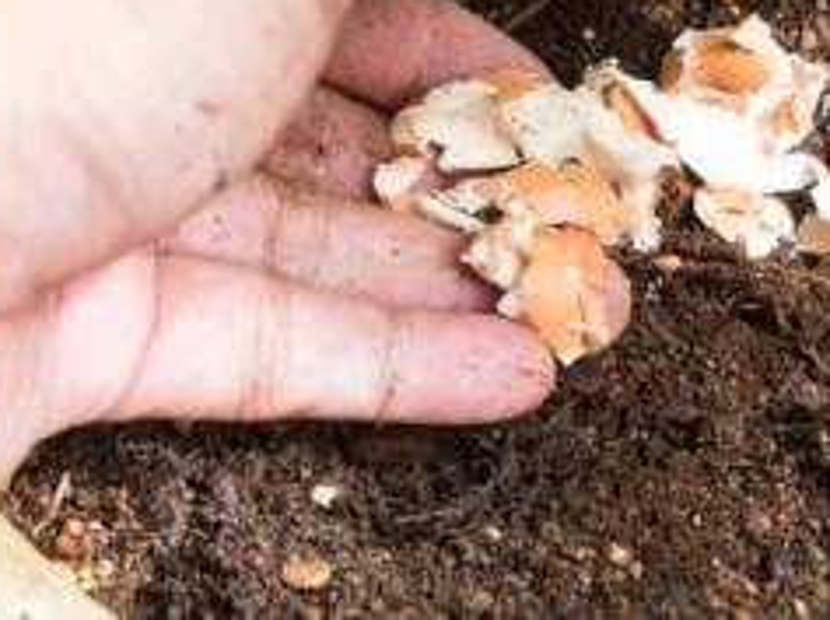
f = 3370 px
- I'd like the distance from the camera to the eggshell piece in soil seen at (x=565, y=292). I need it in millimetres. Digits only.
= 438
